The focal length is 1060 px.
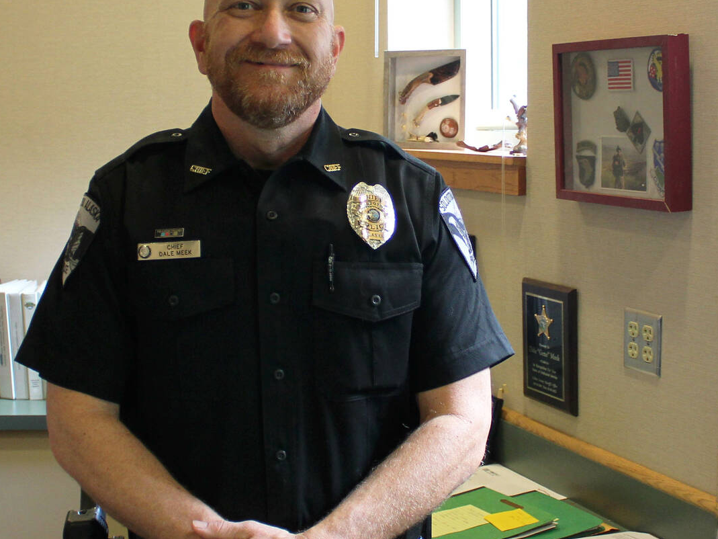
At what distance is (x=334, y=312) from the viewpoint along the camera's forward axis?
1442mm

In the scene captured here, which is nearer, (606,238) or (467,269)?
(467,269)

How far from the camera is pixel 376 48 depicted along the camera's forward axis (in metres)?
2.99

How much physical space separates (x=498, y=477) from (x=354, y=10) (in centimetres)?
145

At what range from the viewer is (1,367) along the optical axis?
2.94 metres

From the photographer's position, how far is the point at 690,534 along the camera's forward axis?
1.94 metres

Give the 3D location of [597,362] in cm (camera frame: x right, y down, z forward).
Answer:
(48, 19, 221)

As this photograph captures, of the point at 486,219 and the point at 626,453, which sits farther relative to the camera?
the point at 486,219

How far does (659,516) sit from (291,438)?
90 cm

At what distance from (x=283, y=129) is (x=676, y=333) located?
2.96 ft

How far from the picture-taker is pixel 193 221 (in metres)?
1.47

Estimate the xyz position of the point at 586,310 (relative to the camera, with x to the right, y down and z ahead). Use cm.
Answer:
(47, 8, 223)

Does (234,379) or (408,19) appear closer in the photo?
(234,379)

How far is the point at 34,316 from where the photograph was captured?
1.42 meters

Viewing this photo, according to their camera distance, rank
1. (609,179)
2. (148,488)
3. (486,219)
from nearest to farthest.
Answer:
1. (148,488)
2. (609,179)
3. (486,219)

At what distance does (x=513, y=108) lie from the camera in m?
2.67

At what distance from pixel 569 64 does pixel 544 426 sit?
31.0 inches

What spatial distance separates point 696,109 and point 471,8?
1.21 meters

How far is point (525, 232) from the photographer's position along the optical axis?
241cm

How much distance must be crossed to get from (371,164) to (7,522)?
6.02 ft

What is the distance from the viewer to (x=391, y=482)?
1.39 meters

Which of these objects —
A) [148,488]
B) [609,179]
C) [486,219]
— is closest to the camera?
[148,488]

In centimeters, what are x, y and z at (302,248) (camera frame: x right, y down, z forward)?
(-8, -3, 146)
